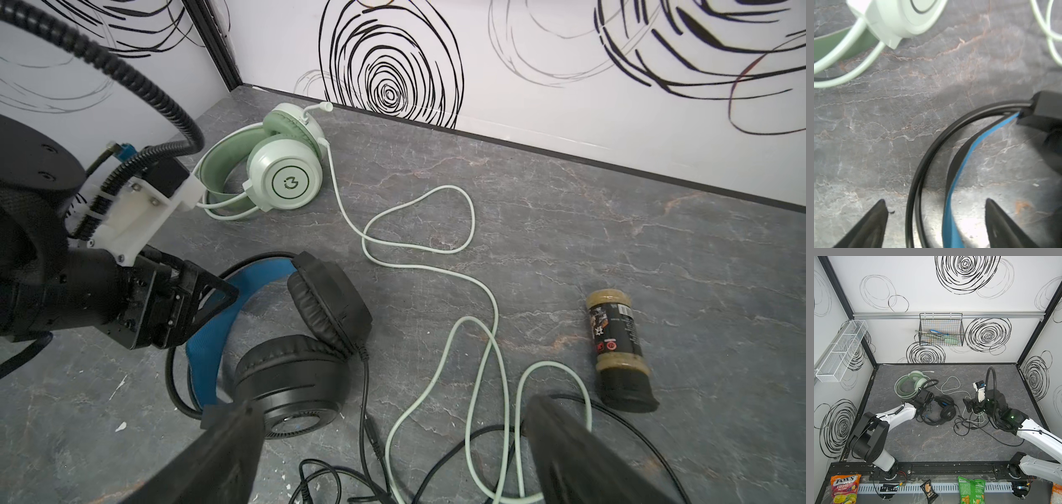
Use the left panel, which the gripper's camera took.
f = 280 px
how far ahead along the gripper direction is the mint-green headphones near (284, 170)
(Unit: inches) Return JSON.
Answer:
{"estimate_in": 13.0}
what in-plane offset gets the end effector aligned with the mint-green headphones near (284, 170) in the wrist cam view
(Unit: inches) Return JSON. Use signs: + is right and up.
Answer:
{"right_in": -5.8, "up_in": 0.2}
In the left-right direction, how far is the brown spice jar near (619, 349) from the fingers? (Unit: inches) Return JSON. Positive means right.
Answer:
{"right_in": 8.5}
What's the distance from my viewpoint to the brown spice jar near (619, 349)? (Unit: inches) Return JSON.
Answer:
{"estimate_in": 10.5}
